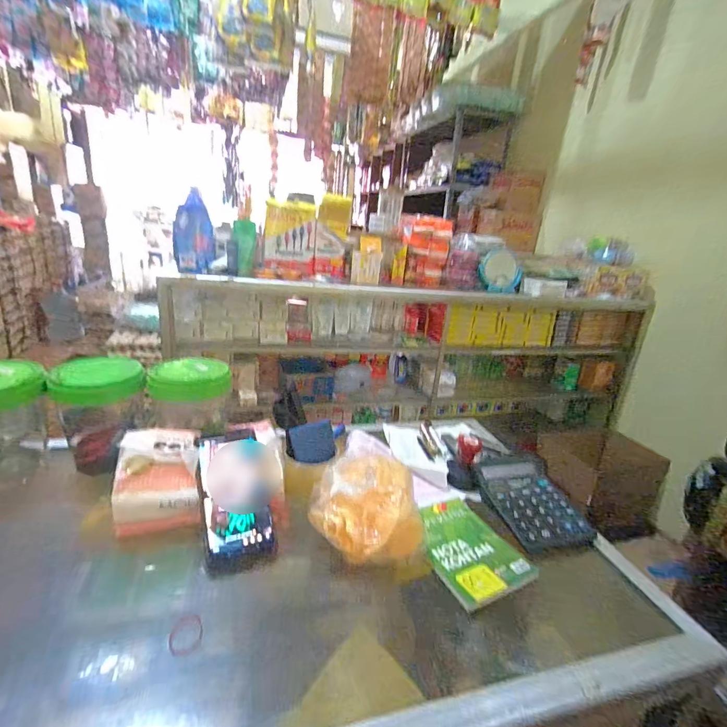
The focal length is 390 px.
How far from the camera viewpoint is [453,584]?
425mm

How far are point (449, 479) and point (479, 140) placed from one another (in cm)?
241.7

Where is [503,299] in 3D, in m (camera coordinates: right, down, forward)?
(0.525, -0.240, 1.449)

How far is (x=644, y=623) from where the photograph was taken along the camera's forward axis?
1.423 ft

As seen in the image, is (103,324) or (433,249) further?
(103,324)

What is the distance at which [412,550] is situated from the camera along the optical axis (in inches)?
17.75

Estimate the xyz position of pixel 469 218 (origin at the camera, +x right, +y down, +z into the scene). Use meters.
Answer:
(0.631, -0.864, 2.302)

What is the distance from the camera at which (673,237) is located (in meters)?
1.469

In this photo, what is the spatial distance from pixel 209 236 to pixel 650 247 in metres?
1.705

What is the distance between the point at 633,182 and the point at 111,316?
2.757 metres

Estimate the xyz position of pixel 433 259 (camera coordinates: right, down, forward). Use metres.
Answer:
(0.278, -0.410, 1.527)

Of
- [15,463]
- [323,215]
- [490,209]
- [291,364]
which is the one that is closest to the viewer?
[15,463]

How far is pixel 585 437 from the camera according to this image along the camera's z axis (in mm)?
1781

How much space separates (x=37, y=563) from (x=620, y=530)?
74.04 inches

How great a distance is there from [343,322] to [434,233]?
479 mm

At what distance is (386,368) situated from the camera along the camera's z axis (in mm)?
1649

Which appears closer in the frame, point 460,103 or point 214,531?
point 214,531

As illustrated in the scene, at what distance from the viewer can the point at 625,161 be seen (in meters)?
1.670

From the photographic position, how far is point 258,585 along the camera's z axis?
604 mm

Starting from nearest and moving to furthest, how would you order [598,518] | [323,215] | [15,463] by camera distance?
[15,463] → [323,215] → [598,518]

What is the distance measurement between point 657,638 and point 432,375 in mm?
1171

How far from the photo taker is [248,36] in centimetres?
141.6
